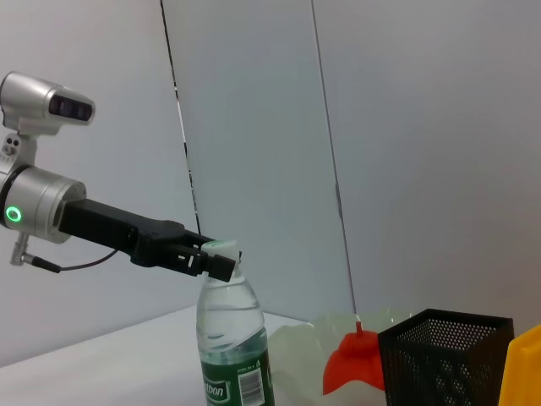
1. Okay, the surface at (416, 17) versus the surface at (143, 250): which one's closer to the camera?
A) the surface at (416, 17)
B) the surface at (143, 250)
B
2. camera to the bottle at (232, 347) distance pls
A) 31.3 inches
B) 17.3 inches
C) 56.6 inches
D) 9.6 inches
B
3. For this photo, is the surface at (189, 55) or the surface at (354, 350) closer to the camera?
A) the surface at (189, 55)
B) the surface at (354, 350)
B
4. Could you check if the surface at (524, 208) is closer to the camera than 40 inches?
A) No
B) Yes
B
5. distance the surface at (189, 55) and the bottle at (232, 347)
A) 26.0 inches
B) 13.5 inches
A
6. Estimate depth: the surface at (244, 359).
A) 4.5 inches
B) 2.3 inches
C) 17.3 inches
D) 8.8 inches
C
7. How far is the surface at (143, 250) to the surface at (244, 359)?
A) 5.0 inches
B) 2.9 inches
A
